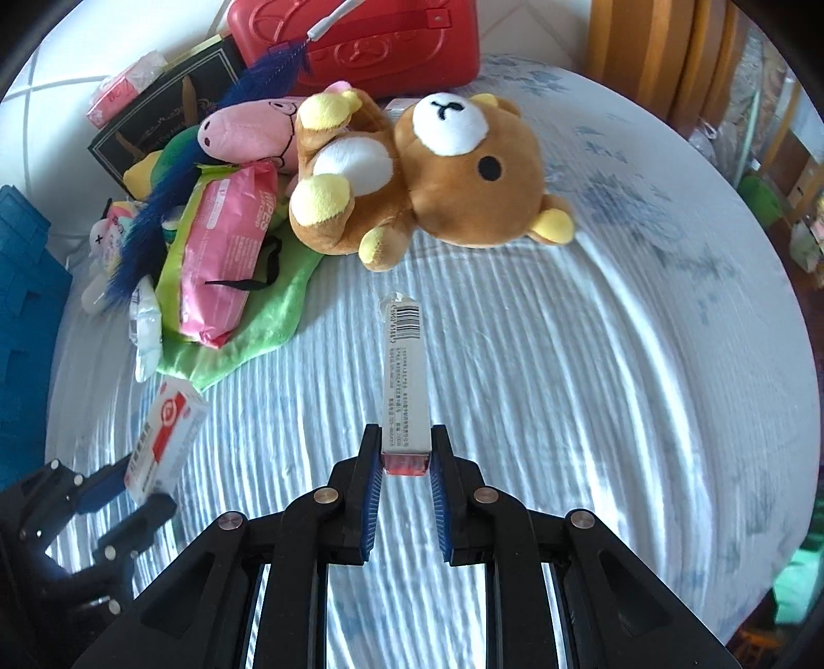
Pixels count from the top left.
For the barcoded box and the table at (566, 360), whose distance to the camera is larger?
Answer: The table is the more distant one.
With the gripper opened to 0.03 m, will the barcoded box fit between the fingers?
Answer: yes
